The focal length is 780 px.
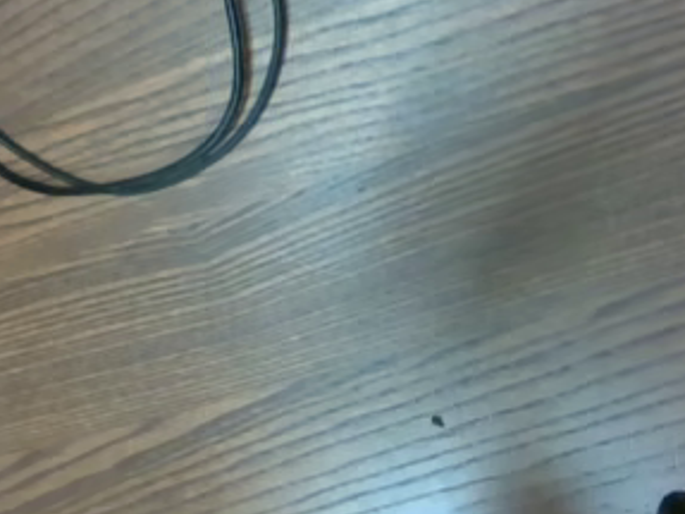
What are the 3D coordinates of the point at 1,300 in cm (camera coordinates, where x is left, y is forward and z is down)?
(18.2, 39.9, 2.3)

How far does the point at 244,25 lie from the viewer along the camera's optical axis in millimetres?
350

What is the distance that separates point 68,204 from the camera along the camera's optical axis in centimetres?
38.1

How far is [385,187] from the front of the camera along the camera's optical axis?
359 mm

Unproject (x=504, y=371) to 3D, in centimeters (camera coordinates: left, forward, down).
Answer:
(-7.5, 37.1, 5.3)

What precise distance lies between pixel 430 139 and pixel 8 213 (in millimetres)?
217

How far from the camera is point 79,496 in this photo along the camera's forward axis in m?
0.420

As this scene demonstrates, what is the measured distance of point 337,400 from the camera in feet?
1.268

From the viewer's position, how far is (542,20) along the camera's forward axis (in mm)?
334

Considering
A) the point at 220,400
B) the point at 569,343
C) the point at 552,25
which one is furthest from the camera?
the point at 220,400

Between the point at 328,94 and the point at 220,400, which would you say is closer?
the point at 328,94

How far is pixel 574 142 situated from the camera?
1.128 feet

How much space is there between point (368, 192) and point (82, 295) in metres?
0.158

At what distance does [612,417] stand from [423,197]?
0.134 metres

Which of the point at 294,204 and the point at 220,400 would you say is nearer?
the point at 294,204

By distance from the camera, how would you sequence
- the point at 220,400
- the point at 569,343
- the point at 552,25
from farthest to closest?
the point at 220,400
the point at 569,343
the point at 552,25

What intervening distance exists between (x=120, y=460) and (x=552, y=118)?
27.9cm

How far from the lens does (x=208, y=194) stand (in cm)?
37.1

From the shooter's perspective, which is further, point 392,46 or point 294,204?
point 294,204

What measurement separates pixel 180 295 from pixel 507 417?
16.9cm

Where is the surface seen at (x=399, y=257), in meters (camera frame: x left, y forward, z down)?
(-0.026, 0.365, 0.000)

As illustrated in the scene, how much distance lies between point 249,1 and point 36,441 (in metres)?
0.261

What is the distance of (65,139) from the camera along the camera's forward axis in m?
0.374
